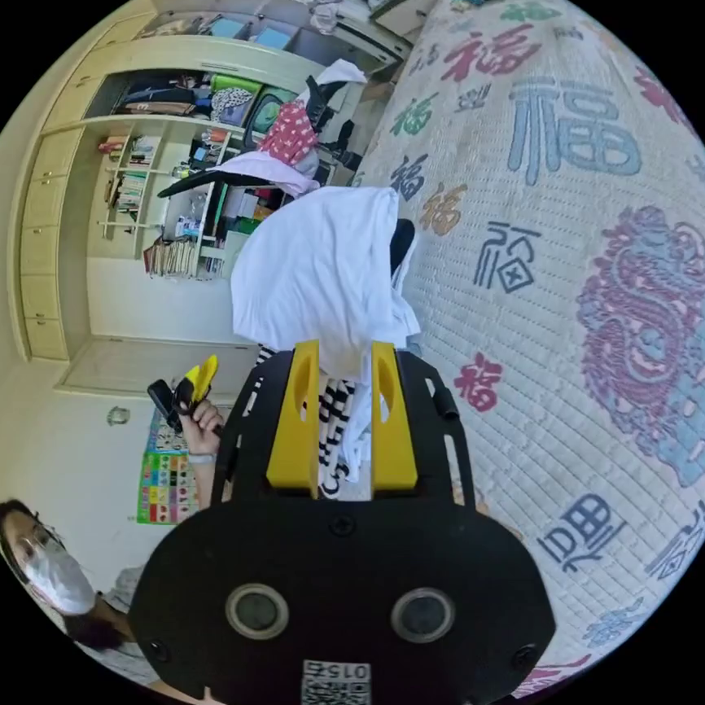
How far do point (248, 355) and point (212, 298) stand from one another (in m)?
0.809

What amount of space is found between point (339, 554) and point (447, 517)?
0.089 ft

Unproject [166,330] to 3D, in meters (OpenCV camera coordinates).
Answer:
(-2.227, -0.262, 2.207)

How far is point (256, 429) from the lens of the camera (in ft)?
0.237

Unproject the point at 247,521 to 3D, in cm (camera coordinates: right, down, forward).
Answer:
(-2.5, 4.1, 4.3)

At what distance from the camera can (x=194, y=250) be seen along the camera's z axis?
154.9cm

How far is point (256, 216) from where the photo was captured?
177.5 centimetres

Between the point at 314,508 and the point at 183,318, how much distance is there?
117.11 inches

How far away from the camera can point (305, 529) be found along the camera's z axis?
0.143ft

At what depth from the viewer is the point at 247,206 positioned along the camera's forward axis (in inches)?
66.49

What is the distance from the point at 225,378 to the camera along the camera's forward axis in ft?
7.266

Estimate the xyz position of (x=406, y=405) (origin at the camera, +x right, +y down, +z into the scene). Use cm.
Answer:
(2.0, 1.9, 8.3)

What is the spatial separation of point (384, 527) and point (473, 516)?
23mm

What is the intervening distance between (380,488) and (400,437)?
0.018 metres

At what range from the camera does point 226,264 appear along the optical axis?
166.3 centimetres

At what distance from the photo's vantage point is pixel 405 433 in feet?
0.238

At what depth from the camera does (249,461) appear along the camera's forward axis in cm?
6.3

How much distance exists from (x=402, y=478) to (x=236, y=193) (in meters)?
2.317
